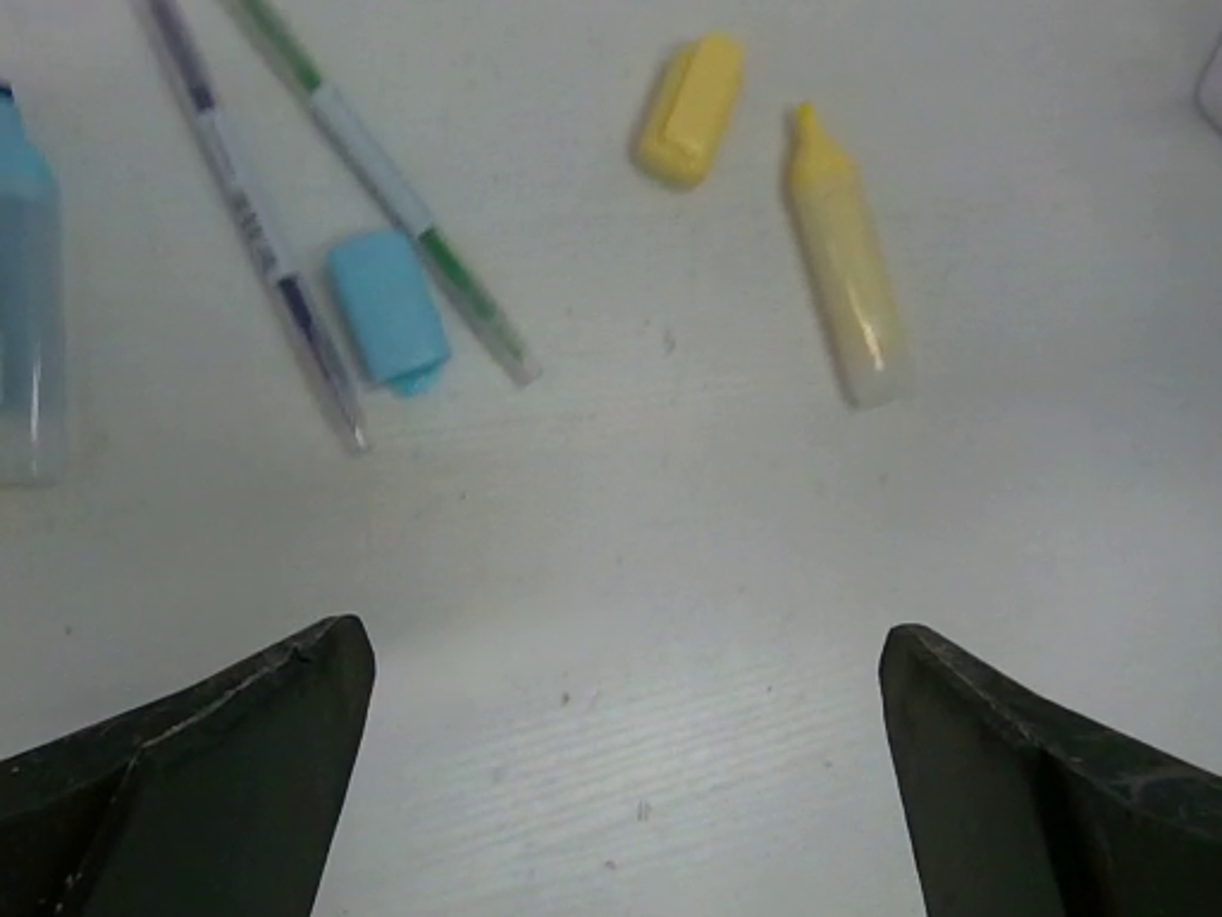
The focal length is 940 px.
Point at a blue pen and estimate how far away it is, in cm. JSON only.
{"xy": [261, 235], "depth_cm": 25.8}
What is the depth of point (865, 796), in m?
0.323
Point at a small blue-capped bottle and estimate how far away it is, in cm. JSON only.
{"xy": [8, 242], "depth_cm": 23.6}
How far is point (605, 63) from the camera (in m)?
0.296
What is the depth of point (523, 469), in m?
0.287
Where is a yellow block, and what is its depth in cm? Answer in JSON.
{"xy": [681, 134], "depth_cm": 28.6}
